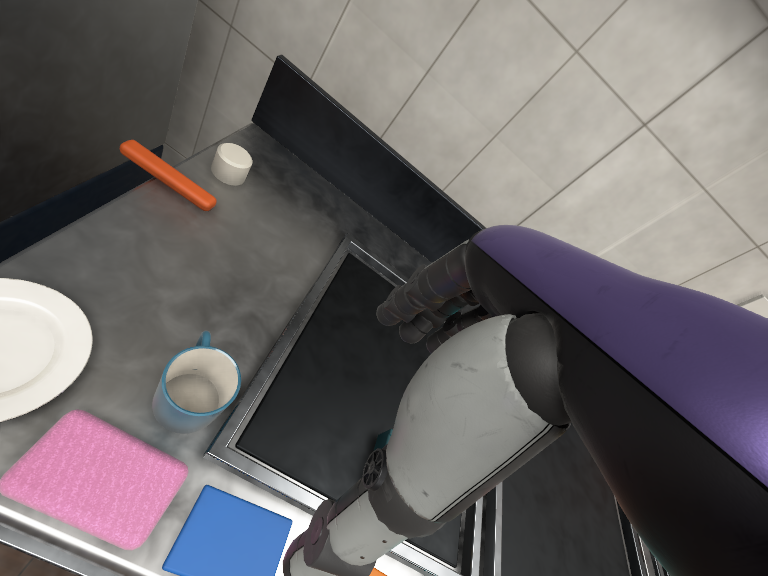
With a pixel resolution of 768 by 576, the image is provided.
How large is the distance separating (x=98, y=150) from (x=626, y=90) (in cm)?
143.0

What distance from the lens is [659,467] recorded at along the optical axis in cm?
7.7

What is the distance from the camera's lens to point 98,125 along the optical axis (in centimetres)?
85.4

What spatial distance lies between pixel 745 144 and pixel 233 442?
1502 millimetres

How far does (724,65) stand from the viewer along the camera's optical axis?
0.954 metres

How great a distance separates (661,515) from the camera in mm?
78

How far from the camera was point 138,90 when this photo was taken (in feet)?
2.939

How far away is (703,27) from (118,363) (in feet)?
4.773

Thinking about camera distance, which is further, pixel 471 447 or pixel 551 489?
pixel 551 489

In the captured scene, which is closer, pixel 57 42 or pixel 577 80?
pixel 57 42

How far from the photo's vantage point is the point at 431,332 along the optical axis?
0.884 m

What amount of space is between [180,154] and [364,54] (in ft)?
3.074

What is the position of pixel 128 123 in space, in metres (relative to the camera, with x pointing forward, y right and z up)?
(0.942, -0.662, 0.426)

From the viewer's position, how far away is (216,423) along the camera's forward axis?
20.24 inches

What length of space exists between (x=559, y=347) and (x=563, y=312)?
1.2 centimetres

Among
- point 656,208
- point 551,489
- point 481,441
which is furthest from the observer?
point 656,208

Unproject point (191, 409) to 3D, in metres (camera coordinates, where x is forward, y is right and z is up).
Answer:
(0.500, -0.265, -0.167)

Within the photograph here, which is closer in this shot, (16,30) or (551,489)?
(16,30)

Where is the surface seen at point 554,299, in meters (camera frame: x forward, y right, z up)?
(0.123, 0.058, -0.004)

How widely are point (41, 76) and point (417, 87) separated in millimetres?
930

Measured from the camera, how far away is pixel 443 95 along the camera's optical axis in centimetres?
116.9

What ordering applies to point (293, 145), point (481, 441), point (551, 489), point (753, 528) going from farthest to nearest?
point (293, 145) → point (551, 489) → point (481, 441) → point (753, 528)

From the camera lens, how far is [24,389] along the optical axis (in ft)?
1.341
